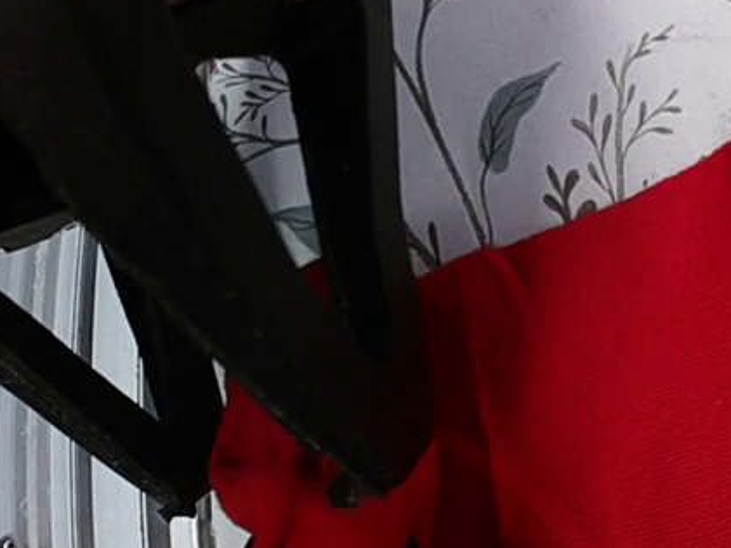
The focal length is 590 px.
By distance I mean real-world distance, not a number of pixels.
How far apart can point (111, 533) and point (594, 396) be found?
123mm

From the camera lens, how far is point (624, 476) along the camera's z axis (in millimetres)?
85

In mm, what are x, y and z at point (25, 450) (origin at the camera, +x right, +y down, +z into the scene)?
(-105, 56, 157)

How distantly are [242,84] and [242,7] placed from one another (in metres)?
0.100

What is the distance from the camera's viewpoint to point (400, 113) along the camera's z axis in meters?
0.132

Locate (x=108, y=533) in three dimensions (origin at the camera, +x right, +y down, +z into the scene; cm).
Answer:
(-6.7, 7.0, 13.7)

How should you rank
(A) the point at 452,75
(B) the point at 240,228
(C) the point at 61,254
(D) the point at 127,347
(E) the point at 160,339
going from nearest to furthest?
(B) the point at 240,228 → (E) the point at 160,339 → (A) the point at 452,75 → (D) the point at 127,347 → (C) the point at 61,254

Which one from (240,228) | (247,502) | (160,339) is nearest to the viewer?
(240,228)

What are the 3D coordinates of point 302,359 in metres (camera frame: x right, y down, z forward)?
(-0.007, 0.009, 0.061)

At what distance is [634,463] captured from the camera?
85 millimetres

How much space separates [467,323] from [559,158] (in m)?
0.038

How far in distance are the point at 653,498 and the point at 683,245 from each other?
0.042m

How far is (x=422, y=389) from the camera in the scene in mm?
82

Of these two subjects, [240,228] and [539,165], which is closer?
[240,228]

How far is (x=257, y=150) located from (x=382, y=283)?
0.084m

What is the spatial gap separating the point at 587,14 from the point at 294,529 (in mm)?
118

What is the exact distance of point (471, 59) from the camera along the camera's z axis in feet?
0.420

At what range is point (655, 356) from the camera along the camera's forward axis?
0.292 feet

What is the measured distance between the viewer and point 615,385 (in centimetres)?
9.1

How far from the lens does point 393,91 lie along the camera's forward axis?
82mm

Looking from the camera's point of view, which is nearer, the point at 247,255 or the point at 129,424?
the point at 247,255

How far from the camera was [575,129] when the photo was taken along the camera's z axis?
11.3 centimetres

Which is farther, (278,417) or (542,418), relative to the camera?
(542,418)
